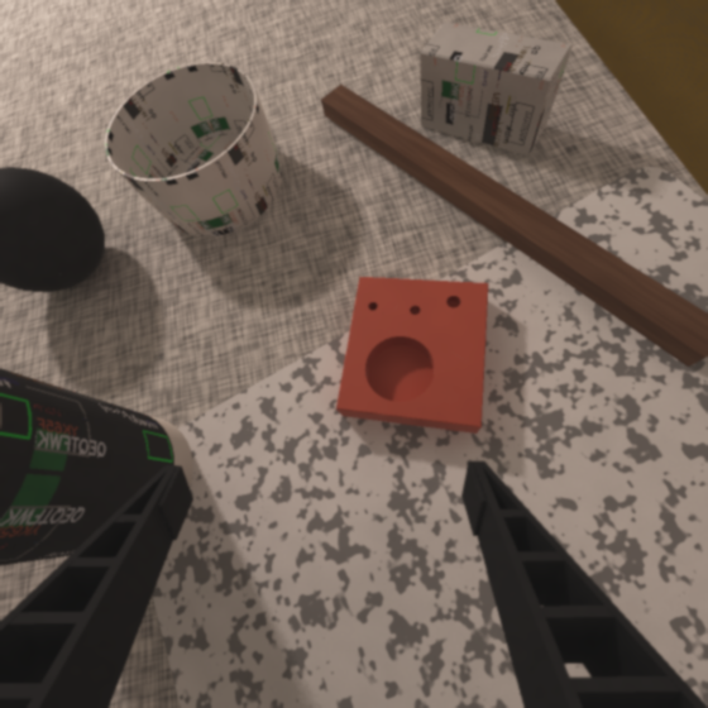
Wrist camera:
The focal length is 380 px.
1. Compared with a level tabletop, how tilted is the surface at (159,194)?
89°.
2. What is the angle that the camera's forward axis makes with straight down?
23°.
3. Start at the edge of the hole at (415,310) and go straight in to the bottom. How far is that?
4 millimetres.
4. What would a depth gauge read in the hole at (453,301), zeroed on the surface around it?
5 millimetres.
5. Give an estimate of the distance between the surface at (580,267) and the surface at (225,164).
180 millimetres.
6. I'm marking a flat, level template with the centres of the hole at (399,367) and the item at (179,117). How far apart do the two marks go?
178 millimetres.
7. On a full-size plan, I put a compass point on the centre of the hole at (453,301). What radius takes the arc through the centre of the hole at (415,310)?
18 millimetres.
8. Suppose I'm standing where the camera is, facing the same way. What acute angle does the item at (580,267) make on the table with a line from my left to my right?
49°.
